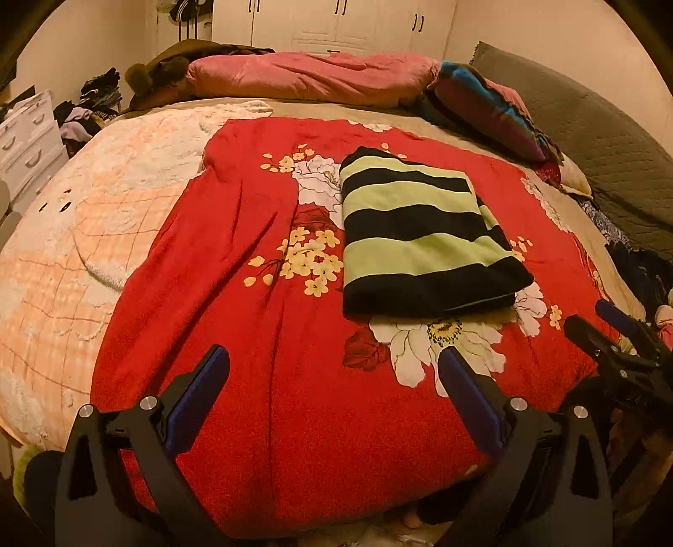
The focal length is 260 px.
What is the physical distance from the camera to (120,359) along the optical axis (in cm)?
16.1

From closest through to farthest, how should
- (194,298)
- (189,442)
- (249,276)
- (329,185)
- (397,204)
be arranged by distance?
(189,442)
(194,298)
(249,276)
(397,204)
(329,185)

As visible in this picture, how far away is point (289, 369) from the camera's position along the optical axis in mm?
205

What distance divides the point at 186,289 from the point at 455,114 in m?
0.931

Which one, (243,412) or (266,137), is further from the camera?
(266,137)

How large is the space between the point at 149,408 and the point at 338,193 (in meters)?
0.365

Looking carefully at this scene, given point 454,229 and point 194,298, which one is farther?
point 454,229

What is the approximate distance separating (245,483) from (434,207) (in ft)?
1.063

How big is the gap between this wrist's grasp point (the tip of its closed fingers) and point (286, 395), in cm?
9.3

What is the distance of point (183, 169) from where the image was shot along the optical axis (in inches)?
14.90

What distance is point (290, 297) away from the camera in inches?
9.78

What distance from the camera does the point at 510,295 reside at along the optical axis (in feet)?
0.753

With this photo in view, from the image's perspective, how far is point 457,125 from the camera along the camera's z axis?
0.725 meters

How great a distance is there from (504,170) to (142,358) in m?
0.857

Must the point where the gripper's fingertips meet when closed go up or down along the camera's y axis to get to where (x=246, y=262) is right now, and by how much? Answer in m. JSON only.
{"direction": "up", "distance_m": 0.050}

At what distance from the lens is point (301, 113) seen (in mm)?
627

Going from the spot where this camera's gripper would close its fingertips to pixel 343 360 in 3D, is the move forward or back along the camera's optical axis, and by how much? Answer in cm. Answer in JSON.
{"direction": "forward", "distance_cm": 8.6}

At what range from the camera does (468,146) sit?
0.683 meters

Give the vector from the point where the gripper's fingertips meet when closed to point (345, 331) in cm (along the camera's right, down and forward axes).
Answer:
(1.0, 1.6, 10.4)

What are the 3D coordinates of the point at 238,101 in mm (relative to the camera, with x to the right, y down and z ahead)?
(-318, -580, 666)

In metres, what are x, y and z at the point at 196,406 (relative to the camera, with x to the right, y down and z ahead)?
(-0.051, 0.048, 0.076)

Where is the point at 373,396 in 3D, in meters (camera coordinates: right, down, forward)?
(0.032, 0.100, 0.199)

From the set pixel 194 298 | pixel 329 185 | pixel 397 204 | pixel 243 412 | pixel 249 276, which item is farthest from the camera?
pixel 329 185

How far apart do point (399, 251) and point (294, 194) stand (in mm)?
183

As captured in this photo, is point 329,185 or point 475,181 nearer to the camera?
point 329,185

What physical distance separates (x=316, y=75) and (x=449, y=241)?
0.774 meters

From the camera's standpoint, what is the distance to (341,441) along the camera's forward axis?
0.172 m
